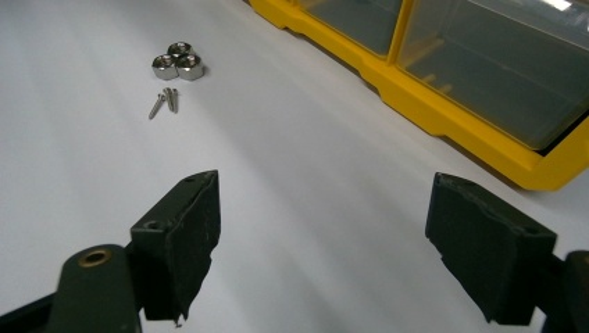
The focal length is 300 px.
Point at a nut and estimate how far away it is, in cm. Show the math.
Pixel: (189, 65)
Opposite edges: (178, 70), (202, 64)
Apparent size = sqrt((202 - 178)**2 + (70 - 64)**2) = 25 px
Real size ~ 2.1 cm
Distance = focal length * real size / apparent size = 300 * 2.1 / 25 = 25.2 cm
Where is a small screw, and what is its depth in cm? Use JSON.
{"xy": [160, 100], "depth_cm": 24.8}
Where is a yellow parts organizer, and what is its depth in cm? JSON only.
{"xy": [475, 64], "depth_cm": 18.7}
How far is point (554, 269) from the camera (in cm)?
6.4
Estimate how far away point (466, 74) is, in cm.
19.5
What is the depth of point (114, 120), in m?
0.241
